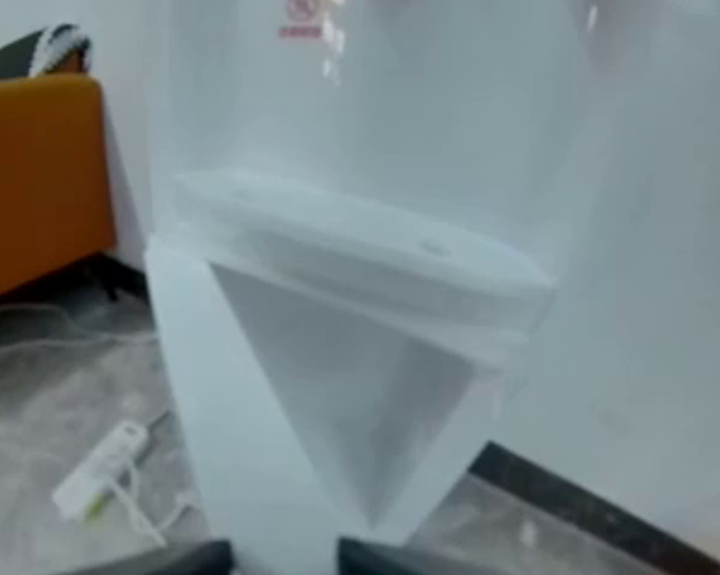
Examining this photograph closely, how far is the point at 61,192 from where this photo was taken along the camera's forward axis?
0.601m

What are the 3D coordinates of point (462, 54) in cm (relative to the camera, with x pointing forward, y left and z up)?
(18.3, -5.6, 12.0)

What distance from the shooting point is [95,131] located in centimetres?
63.2

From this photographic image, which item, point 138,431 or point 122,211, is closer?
point 138,431

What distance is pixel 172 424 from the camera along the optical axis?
1.772 feet

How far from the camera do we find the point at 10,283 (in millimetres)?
534

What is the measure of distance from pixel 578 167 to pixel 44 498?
0.694 m

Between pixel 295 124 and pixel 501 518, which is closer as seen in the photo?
pixel 295 124

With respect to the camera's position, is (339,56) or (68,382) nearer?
(339,56)

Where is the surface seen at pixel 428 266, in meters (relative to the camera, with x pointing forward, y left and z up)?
(0.179, -0.033, 0.010)

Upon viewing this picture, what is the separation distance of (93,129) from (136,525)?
0.767 meters

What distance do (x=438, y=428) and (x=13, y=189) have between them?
0.800 m

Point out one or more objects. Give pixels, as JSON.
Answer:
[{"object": "white water dispenser", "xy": [462, 3]}]

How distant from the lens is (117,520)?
36.3cm

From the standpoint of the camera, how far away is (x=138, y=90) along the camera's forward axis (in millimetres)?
584

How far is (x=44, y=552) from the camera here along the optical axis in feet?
0.929

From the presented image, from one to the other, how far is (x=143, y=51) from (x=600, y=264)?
770 millimetres

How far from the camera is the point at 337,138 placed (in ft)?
0.721
